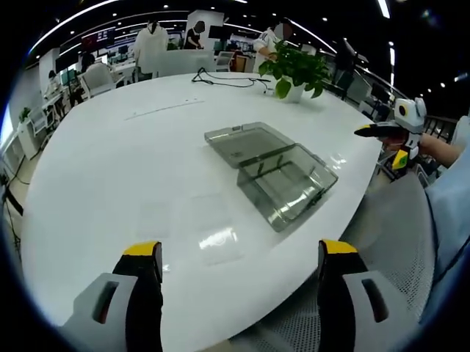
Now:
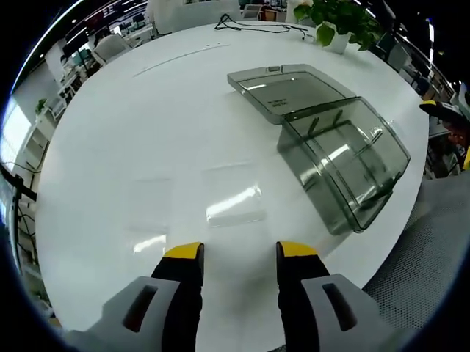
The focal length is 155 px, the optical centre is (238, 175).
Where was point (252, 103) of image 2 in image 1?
[220, 155]
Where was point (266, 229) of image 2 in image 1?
[233, 231]
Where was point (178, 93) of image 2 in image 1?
[167, 143]
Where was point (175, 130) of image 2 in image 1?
[167, 171]
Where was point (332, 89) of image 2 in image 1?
[278, 139]
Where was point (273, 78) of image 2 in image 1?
[235, 135]
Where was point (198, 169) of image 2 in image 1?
[187, 197]
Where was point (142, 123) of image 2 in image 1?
[140, 163]
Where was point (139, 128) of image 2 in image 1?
[139, 167]
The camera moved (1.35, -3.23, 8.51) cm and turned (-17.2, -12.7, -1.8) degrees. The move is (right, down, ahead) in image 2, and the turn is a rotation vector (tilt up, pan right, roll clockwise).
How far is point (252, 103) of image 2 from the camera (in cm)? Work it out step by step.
Same point in image 1: (220, 155)
Lens distortion: too large to triangulate
Depth ≈ 16.1 cm
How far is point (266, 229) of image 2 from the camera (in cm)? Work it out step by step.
Same point in image 1: (233, 231)
Lens distortion: small
With the camera's turn undone = (233, 231) rotated by (17.2, 12.7, 1.8) degrees = (266, 183)
Disparity in y = 183 - 229 = -46 px
Pixels from centre = 183 - 175 = 8 px
Depth = (focal length * move down - pixels from centre * move ahead) / disparity = (155 * (-3.23) - 8 * 8.51) / (-46) = (-500.65 - 68.08) / (-46) = -568.73 / (-46) = 12.4 cm
